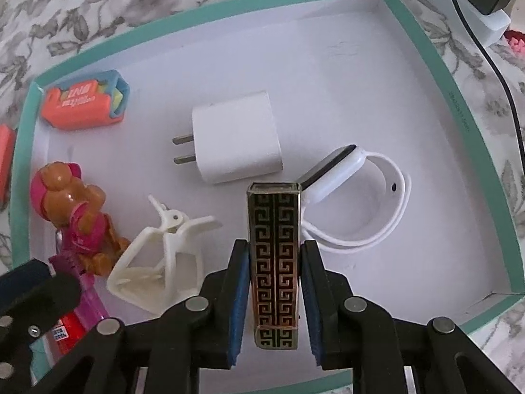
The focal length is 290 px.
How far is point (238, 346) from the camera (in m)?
0.07
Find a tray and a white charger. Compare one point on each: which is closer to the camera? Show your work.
Tray: pixel (346, 67), depth: about 18.6 cm
White charger: pixel (235, 139), depth: about 14.3 cm
Compare the depths: 14.3 < 18.6
Answer: white charger
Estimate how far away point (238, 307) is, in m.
0.08
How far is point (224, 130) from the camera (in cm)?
14.5
